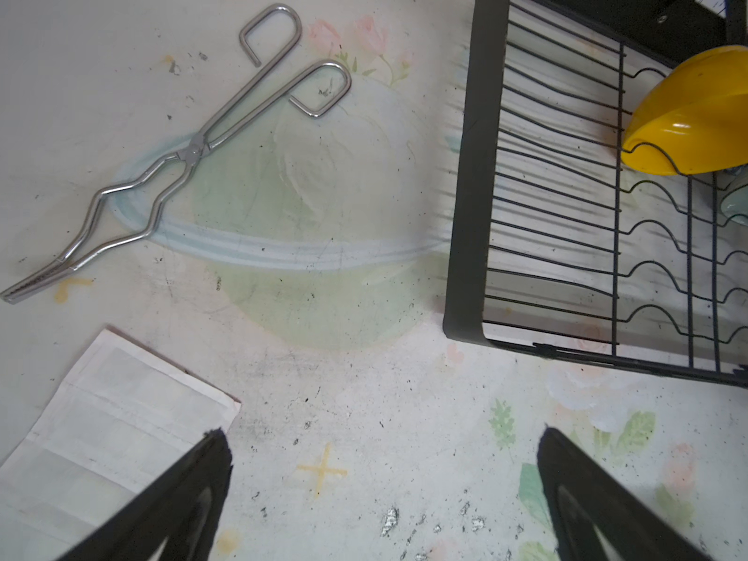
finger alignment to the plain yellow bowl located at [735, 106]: right 0.287 m and up 0.084 m
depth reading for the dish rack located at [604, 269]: 0.290 m
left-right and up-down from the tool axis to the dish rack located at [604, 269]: right 0.203 m and down 0.042 m
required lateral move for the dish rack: right
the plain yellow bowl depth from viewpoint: 0.256 m
